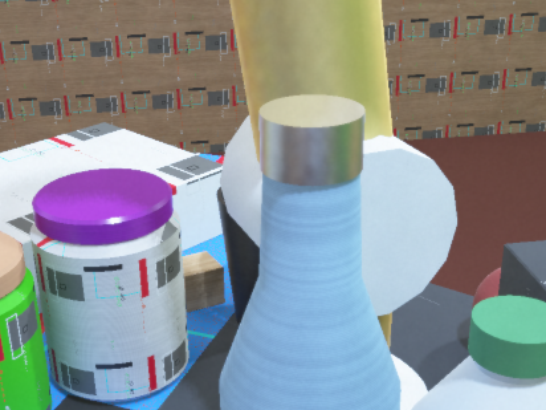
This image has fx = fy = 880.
Question: Which is closest to the camera between the spot at 89,222 and the spot at 123,155?
Answer: spot at 89,222

Question: When you look at this picture and think about how far things are from the camera, which would you say is nearer, the spot at 141,279 or the spot at 435,207?
Answer: spot at 435,207

Question: Estimate the distance between the camera and the spot at 271,7. (in inches) Number only.
Answer: 13.6

Question: depth of the spot at 81,373
(in inches) Number only.
Answer: 19.4

Question: What's the spatial distance between the spot at 89,222 and the spot at 141,279 (inches)? Number only.
Answer: 1.7

Question: distance from camera to the spot at 37,373 (inches)? Number only.
Answer: 18.3

